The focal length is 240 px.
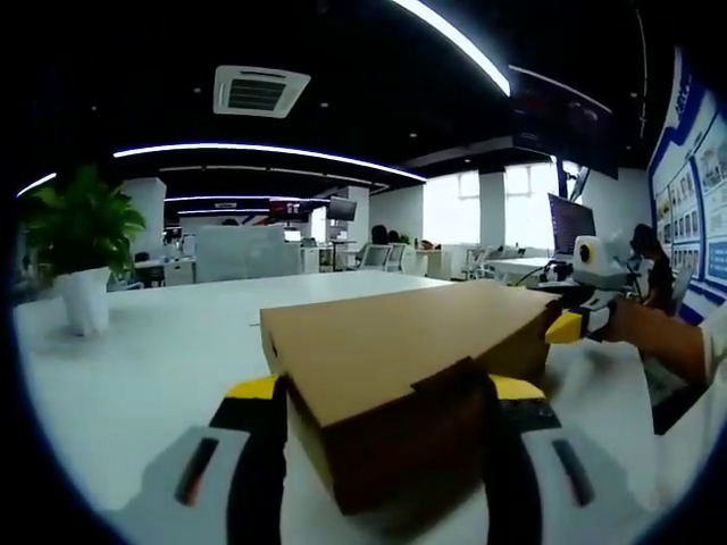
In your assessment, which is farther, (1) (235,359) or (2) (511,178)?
(2) (511,178)

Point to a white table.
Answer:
(147, 363)

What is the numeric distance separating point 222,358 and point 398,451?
0.949ft

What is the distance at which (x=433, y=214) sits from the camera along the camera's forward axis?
19.221ft

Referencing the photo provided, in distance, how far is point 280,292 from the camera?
2.233ft

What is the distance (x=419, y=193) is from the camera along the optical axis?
5864mm

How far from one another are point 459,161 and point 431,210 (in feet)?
4.98

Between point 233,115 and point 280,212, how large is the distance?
5.392 ft

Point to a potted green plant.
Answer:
[74, 244]

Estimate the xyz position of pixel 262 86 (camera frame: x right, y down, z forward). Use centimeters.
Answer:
(-115.3, -184.7, 157.0)

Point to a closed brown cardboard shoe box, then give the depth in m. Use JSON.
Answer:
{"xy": [397, 342], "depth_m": 0.129}

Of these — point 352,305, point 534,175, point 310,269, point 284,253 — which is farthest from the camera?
point 310,269

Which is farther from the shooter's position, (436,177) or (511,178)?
(436,177)

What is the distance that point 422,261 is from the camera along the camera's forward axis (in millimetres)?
4980

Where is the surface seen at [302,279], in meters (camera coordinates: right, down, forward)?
(-0.309, 0.016, 0.911)

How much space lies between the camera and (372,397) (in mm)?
81

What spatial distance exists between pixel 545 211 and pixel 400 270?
122.10 inches

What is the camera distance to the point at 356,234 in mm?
6188

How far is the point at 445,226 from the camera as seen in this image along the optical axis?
18.388 feet

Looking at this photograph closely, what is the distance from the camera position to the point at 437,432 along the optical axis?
0.10 meters
